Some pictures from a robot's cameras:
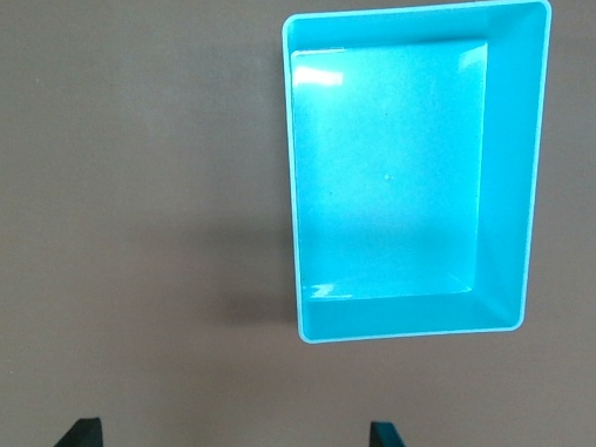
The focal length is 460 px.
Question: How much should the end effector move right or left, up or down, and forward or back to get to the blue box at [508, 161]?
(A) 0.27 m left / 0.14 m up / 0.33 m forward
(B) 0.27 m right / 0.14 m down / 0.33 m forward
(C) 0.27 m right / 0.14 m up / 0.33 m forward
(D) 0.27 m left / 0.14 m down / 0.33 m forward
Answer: C

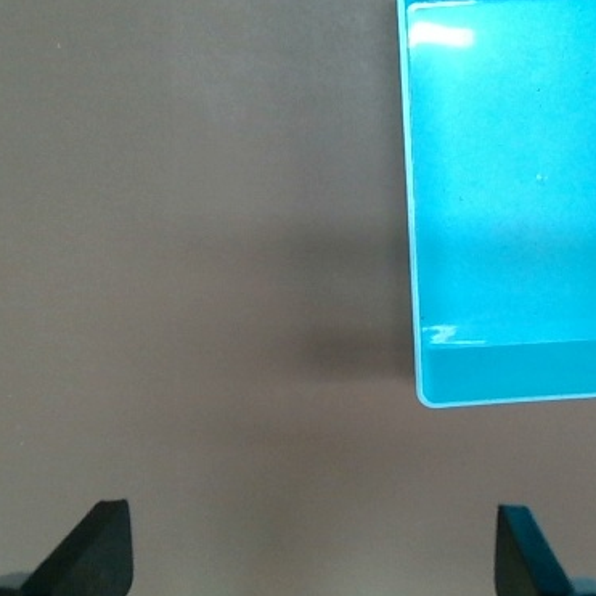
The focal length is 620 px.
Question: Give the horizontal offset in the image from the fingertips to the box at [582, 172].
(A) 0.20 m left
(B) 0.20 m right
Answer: B

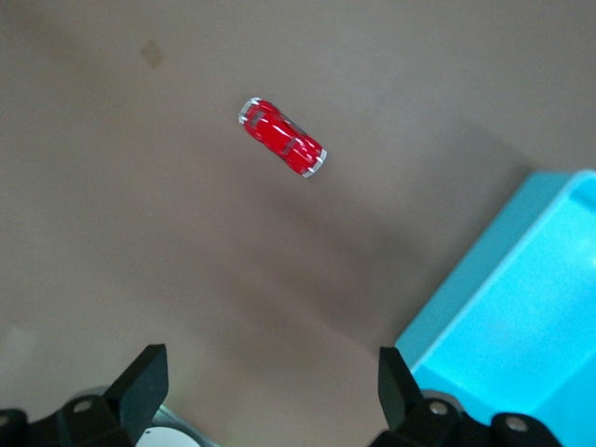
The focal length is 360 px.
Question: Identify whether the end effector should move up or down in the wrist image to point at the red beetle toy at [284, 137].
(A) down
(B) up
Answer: B

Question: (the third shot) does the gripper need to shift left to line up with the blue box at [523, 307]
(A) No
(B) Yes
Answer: A

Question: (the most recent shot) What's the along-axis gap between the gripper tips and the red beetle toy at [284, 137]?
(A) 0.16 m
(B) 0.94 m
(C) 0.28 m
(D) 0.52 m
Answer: C

